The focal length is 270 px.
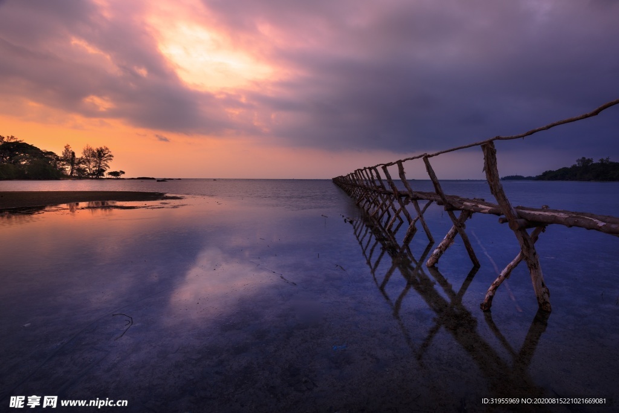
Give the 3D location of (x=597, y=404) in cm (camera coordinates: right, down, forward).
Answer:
(297, 204, 283)

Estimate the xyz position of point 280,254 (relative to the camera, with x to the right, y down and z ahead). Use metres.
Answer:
(-0.92, 1.54, 8.84)

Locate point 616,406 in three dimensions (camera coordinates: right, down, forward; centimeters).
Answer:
(311, 202, 278)

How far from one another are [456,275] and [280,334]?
4989 millimetres

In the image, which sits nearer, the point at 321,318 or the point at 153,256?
the point at 321,318

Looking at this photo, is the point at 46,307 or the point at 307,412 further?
the point at 46,307

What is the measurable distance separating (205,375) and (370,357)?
2.03 m

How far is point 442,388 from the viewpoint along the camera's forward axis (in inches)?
119

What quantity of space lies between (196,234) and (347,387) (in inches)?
393

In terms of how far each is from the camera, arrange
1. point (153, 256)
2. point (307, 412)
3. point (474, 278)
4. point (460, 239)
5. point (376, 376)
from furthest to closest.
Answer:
point (460, 239) > point (153, 256) > point (474, 278) > point (376, 376) > point (307, 412)

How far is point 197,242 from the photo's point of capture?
33.2ft

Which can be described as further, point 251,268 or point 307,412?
point 251,268

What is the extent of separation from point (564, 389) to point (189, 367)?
4255mm

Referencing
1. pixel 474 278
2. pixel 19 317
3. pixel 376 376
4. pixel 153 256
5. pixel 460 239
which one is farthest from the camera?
pixel 460 239

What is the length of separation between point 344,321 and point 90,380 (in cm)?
337

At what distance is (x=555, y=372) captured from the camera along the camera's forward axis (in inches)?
129

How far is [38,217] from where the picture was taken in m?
14.6

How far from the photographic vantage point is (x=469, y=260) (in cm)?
815

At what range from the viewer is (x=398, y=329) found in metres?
4.29

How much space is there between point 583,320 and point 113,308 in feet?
26.4

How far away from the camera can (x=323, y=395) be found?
2.89 metres

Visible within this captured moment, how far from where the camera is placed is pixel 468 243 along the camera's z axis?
741 cm

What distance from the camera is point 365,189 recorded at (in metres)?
22.2
